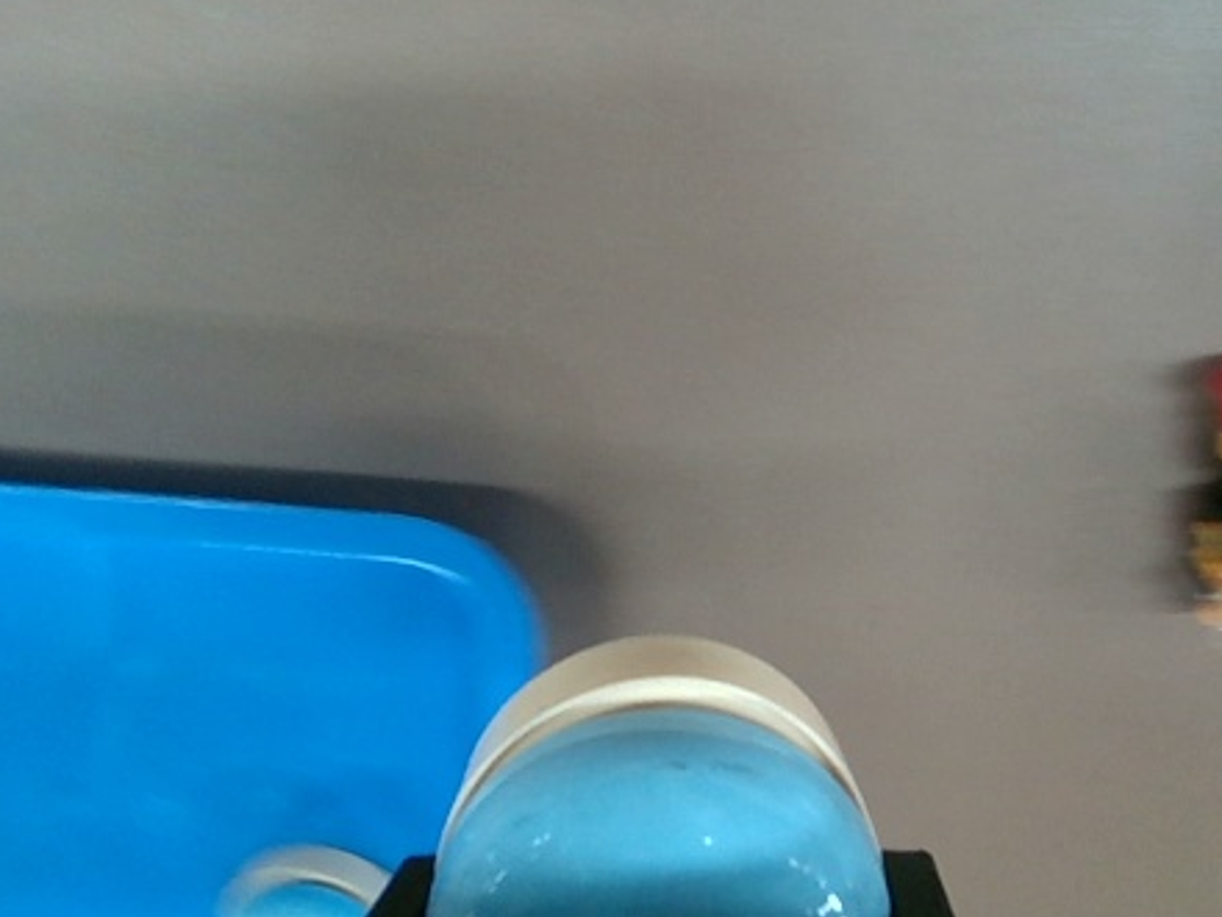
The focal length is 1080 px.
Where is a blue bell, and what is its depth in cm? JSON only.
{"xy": [662, 907], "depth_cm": 11.9}
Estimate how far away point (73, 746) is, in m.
0.36
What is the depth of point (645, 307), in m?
0.29
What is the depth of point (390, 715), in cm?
34.5
